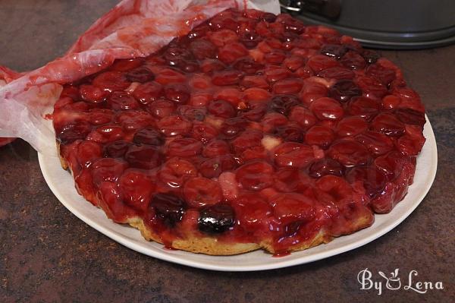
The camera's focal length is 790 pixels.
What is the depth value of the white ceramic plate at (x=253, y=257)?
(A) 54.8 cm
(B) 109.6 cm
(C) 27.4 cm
(A) 54.8 cm
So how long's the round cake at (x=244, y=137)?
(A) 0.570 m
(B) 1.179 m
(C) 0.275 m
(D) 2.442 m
(C) 0.275 m
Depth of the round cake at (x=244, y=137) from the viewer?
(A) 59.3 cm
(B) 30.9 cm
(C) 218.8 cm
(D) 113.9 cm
(A) 59.3 cm
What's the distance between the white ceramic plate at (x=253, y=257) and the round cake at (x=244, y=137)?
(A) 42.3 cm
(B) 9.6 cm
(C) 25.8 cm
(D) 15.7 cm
(B) 9.6 cm
